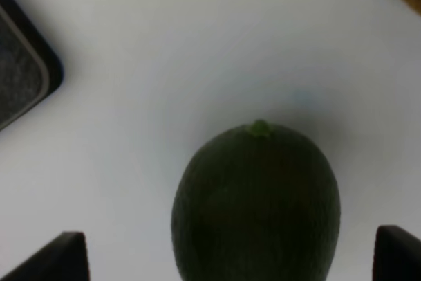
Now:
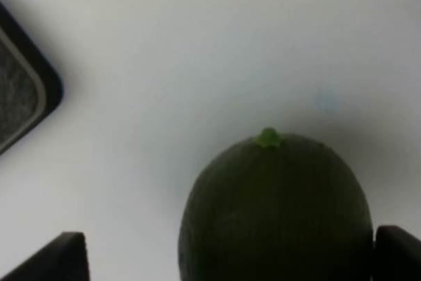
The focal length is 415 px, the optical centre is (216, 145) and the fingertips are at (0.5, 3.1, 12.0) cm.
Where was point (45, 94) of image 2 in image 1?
[49, 77]
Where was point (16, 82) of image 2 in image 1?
[22, 65]
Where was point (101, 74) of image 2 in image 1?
[99, 60]
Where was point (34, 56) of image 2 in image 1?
[39, 42]
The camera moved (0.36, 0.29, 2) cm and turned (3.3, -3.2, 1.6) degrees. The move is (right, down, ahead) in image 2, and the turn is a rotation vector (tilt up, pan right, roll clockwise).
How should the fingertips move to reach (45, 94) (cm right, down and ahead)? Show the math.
Match in image 1: (49, 77)
Lens distortion: small
Without the rotation = (49, 77) rotated by (-3.3, 3.2, -1.6) degrees = (75, 107)
Disparity in x = 75 - 45 = 30 px
Pixels from centre = 75 - 216 = -141 px
Depth = (focal length × move right - pixels from centre × move ahead) / disparity = (415 × 0.36 - (-141) × 2) / 30 = (149.4 - (-282)) / 30 = 431.4 / 30 = 14.4 cm
Right of the camera ≈ -5.8 cm
Down from the camera ≈ -1.7 cm
From the fingertips = (right, down, depth) - fingertips = (-5.8, -1.7, 14.4) - (0.5, 3.1, 12.0) = (-6.3, -4.8, 2.4) cm
Between the fingers? no
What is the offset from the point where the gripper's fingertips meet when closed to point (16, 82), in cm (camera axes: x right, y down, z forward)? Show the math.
Match in image 1: (22, 65)
Lens distortion: small
Without the rotation = (22, 65) rotated by (-3.3, 3.2, -1.6) degrees = (49, 96)
Disparity in x = 49 - 16 = 33 px
Pixels from centre = 49 - 216 = -167 px
Depth = (focal length × move right - pixels from centre × move ahead) / disparity = (415 × 0.36 - (-167) × 2) / 33 = (149.4 - (-334)) / 33 = 483.4 / 33 = 14.6 cm
Right of the camera = (x - centre x) × depth / focal length = (16 - 216) × 14.6 / 415 = -7.0 cm
Down from the camera = (y - centre y) × depth / focal length = (82 - 145) × 14.6 / 415 = -2.2 cm
From the fingertips = (right, down, depth) - fingertips = (-7.0, -2.2, 14.6) - (0.5, 3.1, 12.0) = (-7.5, -5.3, 2.6) cm
Between the fingers? no
